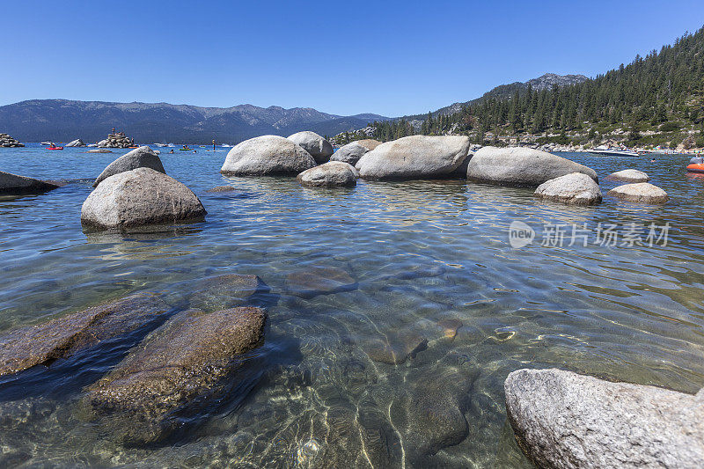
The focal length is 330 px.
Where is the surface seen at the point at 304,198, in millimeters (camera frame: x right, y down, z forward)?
(-1829, -1402, 12898)

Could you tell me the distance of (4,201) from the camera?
36.9ft

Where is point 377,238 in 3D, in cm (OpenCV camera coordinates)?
(56, 10, 736)

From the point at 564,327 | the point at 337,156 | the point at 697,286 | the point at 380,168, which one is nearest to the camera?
the point at 564,327

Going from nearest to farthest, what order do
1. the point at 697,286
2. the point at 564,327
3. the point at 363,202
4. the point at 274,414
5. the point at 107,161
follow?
1. the point at 274,414
2. the point at 564,327
3. the point at 697,286
4. the point at 363,202
5. the point at 107,161

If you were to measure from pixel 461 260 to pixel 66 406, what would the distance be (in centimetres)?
547

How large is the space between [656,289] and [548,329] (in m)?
2.44

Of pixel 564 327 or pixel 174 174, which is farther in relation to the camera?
pixel 174 174

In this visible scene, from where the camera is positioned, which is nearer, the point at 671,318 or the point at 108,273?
the point at 671,318

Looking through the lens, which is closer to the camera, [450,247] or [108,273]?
[108,273]

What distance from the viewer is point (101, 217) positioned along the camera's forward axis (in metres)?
7.82

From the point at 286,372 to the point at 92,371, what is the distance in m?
1.72

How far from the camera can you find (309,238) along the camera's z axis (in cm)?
742

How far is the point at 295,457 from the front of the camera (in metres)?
2.30

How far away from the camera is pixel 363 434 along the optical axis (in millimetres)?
2494

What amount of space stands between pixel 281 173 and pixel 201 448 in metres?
19.6

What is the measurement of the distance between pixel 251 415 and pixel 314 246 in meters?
4.34

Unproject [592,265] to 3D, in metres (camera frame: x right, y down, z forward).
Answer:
(4.17, 0.53, 5.75)

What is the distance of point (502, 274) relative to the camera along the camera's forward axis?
5.28 metres

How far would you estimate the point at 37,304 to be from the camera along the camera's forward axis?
13.6 ft

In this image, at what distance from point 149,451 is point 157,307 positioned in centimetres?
214

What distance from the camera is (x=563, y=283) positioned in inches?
196

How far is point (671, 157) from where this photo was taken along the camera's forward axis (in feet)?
176
